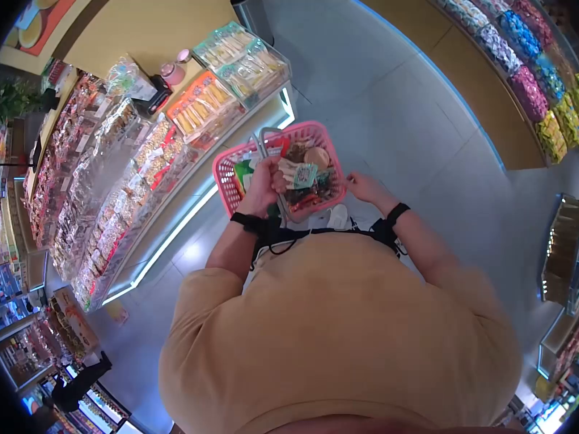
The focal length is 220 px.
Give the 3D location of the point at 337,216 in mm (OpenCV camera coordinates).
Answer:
(307, -3, 1415)

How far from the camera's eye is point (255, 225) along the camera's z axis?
50.9cm

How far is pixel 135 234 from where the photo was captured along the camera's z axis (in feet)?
3.117

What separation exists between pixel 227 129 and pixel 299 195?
1.539 ft

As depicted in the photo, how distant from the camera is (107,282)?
100.2cm

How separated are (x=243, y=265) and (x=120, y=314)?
7.228ft

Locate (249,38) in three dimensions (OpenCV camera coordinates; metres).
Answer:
(-0.198, -0.805, 0.757)

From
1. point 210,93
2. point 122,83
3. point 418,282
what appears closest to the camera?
point 418,282

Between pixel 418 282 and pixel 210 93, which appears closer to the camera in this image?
pixel 418 282

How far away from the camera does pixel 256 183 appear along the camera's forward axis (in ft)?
1.644

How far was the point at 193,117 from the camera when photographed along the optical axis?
0.787 meters

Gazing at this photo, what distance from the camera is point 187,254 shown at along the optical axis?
5.466ft

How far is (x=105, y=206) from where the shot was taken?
33.35 inches

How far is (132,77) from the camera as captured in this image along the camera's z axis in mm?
528

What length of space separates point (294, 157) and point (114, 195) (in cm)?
89.1

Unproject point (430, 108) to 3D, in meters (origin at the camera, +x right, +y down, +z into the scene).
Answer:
(1.127, -0.861, 1.364)

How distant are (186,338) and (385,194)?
50.3 centimetres

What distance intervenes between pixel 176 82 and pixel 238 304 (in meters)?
0.947

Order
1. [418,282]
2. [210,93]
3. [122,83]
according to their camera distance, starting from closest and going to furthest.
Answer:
1. [418,282]
2. [122,83]
3. [210,93]

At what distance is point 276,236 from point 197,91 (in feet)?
2.377

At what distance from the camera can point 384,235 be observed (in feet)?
1.660
